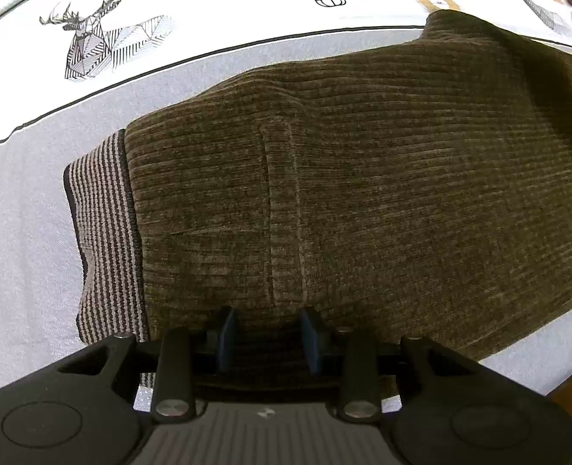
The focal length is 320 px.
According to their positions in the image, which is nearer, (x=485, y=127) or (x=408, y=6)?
(x=485, y=127)

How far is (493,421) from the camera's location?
4.9 centimetres

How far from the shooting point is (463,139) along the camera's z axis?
199mm

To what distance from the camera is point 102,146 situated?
0.155 metres

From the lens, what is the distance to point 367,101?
7.53 inches

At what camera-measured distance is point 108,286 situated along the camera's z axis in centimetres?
14.4

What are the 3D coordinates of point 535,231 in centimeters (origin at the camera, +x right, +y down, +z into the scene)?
(19.0, -0.1, 19.0)

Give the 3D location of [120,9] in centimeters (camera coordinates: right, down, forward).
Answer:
(-17.9, -24.8, 25.6)

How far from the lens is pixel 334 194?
17.8 cm

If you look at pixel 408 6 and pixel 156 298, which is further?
pixel 408 6

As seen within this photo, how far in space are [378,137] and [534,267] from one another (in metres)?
0.151

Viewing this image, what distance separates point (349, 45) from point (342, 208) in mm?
162

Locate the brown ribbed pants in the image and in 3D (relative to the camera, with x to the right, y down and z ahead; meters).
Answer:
[363,191], at (0.045, -0.024, 0.182)

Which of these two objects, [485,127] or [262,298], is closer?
[262,298]

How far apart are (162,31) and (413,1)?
10.33 inches

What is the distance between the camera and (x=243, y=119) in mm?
170

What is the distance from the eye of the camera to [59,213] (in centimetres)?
20.3

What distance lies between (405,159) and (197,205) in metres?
0.129
